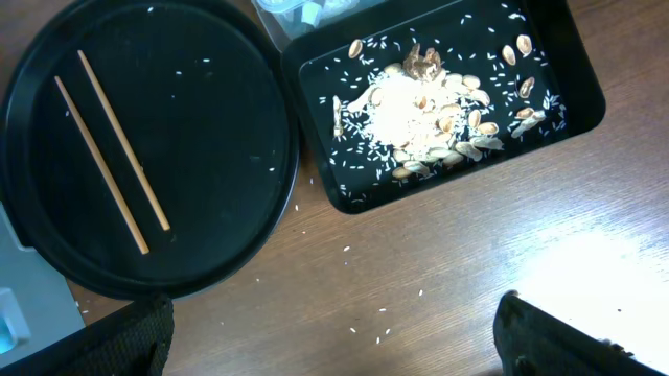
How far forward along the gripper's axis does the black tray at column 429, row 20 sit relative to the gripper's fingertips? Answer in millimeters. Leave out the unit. 333
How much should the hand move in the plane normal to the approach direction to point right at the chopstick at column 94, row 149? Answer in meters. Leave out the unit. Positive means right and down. -0.289, 0.056
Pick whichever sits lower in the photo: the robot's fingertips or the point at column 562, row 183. the robot's fingertips
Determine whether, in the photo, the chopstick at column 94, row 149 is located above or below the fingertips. above
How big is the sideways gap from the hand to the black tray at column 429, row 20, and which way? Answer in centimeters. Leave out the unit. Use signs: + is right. 10.2
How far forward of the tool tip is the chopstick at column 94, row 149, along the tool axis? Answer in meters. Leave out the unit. 0.315
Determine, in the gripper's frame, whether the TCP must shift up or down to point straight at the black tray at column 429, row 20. up
